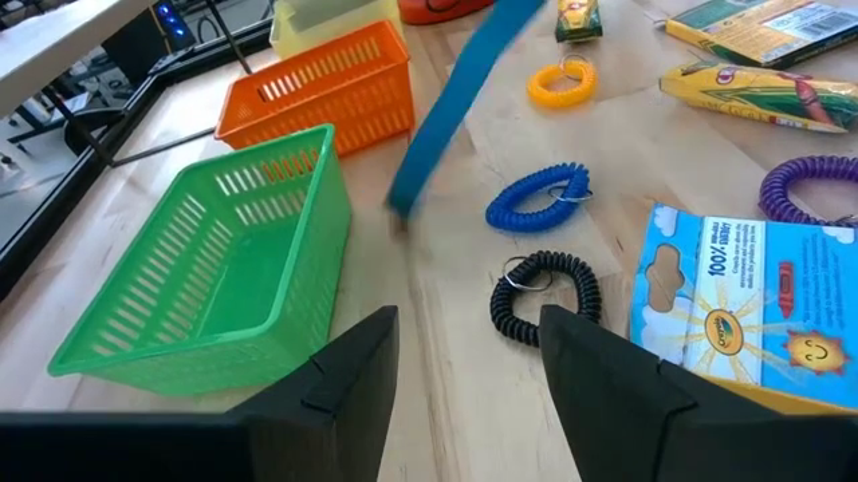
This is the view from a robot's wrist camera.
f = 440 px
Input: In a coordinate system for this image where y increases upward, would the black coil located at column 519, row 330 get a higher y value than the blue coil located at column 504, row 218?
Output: no
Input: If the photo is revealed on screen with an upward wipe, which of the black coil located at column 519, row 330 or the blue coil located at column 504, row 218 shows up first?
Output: the black coil
